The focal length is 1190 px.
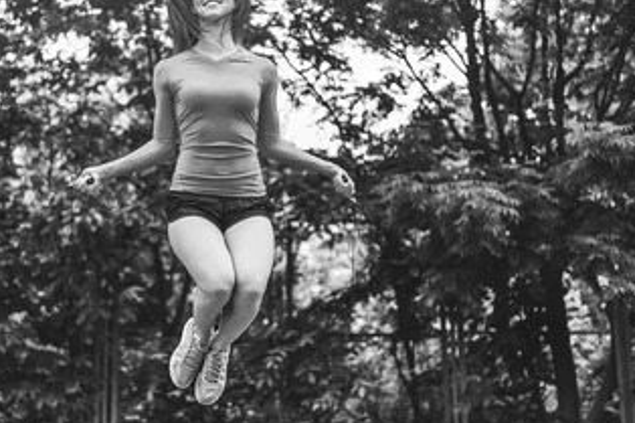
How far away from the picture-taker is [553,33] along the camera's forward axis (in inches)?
519

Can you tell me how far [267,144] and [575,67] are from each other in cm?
871

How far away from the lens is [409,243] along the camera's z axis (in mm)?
12155

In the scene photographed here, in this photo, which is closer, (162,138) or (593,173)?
(162,138)

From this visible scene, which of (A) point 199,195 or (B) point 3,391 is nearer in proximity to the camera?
(A) point 199,195

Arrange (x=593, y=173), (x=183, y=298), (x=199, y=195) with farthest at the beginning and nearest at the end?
1. (x=183, y=298)
2. (x=593, y=173)
3. (x=199, y=195)

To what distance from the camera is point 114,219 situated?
11.6m

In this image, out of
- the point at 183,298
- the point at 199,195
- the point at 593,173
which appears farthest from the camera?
the point at 183,298

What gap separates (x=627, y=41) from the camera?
12458 millimetres

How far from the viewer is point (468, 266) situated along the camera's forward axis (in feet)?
37.7

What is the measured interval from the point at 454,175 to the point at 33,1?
4733 millimetres

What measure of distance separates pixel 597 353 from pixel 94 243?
18.2ft

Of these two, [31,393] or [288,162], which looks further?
[31,393]

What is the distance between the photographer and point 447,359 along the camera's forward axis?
1231cm

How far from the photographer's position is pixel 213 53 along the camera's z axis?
512 cm

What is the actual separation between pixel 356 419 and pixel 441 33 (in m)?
4.16

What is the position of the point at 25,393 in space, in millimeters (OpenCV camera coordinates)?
(-2960, 1850, 11860)

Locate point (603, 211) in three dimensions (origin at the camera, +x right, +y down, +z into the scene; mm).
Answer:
(2679, -2, 11454)

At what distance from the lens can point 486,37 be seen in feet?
42.3

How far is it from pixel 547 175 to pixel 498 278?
3.83ft

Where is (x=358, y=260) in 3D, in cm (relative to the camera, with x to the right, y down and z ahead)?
(44, 52, 1274)

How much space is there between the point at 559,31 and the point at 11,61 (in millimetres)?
5926

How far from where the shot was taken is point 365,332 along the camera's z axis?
12.5 m
